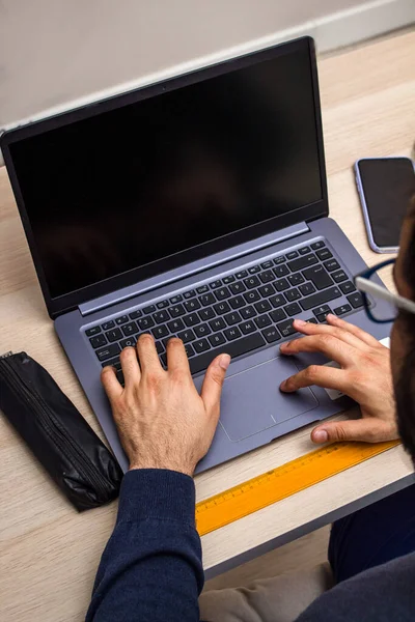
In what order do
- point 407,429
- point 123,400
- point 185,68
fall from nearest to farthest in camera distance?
point 407,429 → point 123,400 → point 185,68

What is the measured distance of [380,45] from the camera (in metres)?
1.51

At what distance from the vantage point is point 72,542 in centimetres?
95

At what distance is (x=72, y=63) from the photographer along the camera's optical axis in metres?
1.45

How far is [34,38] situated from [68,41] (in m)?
0.07

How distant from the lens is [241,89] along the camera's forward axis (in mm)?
1071

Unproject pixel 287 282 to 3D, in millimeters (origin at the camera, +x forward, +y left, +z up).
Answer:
(1143, -123, 44)

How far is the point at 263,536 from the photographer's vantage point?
3.06 feet

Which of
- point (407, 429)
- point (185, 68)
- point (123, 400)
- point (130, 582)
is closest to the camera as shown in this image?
point (407, 429)

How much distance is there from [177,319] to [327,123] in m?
0.53

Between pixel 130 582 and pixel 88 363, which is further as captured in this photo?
pixel 88 363

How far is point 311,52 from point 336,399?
1.64 feet

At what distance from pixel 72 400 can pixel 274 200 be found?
0.44 m

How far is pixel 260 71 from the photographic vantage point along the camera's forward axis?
1.06 m

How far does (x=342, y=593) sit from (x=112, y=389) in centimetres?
43

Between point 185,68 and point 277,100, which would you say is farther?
point 185,68

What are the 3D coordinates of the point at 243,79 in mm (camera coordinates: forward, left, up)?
(1063, -51, 331)

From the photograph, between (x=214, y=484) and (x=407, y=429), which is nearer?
(x=407, y=429)

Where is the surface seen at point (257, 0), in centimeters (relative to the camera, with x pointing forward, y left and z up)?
(154, -10, 64)

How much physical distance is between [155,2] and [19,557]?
1.04m

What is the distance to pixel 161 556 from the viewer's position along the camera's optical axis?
2.90 feet

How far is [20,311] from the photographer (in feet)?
3.82

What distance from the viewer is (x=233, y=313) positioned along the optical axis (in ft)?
3.65
